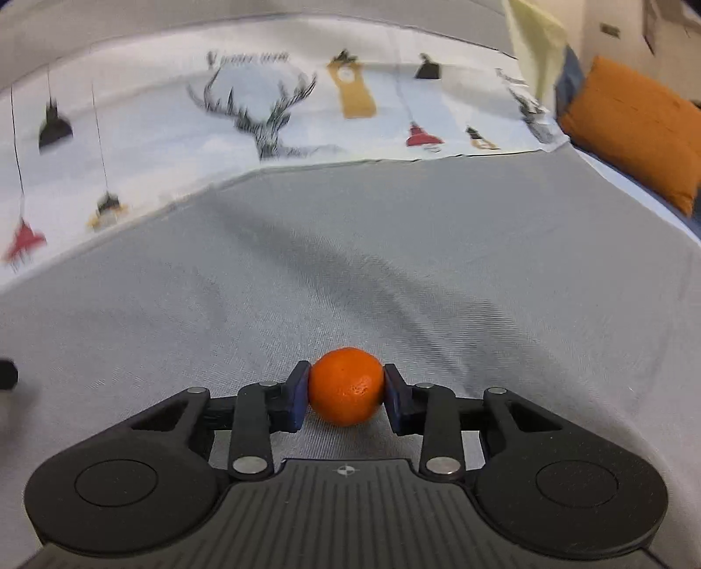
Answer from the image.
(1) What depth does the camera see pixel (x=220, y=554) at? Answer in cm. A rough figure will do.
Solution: 3 centimetres
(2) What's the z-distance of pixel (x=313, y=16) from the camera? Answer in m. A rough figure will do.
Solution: 0.37 metres
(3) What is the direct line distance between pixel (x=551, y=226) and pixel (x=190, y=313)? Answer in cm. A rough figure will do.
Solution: 36 centimetres
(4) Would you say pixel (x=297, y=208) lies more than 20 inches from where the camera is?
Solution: no
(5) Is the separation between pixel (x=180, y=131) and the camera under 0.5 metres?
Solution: yes
